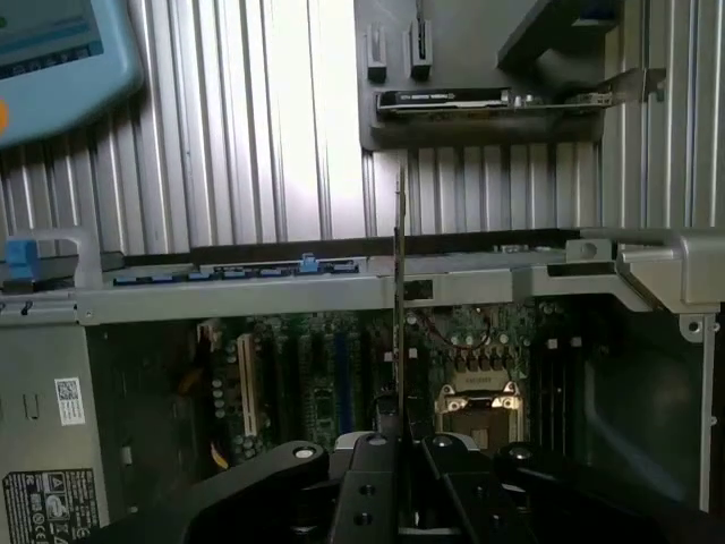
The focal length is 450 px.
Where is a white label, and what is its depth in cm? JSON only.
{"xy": [69, 385], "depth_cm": 23.5}
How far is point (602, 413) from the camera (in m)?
0.36
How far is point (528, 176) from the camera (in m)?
0.39
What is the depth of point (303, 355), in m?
0.38
